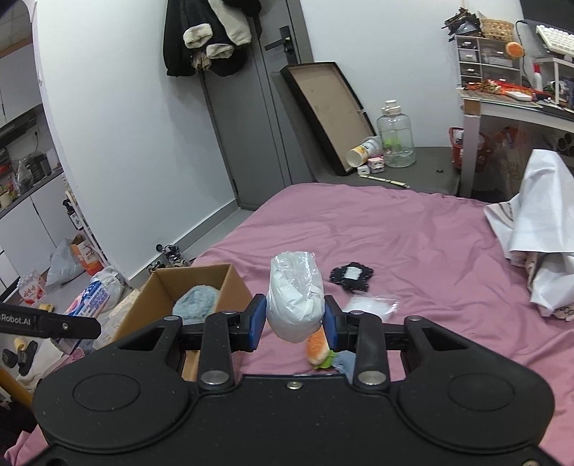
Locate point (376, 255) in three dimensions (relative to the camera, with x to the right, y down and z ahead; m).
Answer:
(0.142, 0.033, 0.449)

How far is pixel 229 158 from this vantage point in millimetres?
1665

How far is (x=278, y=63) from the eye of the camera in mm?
1091

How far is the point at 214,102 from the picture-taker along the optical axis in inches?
56.84

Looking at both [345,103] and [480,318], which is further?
[345,103]

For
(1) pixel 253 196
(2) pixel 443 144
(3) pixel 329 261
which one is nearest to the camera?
(3) pixel 329 261

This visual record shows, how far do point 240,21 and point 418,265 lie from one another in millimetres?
1275

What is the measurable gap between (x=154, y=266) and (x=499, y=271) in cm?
133.9

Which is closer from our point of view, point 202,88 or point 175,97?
point 175,97

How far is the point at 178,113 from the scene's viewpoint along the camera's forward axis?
1333 mm

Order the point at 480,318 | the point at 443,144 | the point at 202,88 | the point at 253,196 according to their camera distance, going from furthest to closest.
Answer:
the point at 253,196
the point at 202,88
the point at 443,144
the point at 480,318

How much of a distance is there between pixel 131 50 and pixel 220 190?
42.72 inches

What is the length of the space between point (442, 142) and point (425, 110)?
14.5 centimetres

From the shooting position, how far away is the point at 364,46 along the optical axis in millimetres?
848

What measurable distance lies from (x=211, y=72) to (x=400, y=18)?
3.603 ft

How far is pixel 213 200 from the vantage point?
5.517 ft

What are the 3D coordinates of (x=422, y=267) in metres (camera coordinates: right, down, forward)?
(0.206, 0.050, 0.394)

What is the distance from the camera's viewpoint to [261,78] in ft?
3.899

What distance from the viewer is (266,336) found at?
362 mm

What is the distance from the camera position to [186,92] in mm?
1332

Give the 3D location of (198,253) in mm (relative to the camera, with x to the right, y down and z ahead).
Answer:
(-551, 96, 1479)
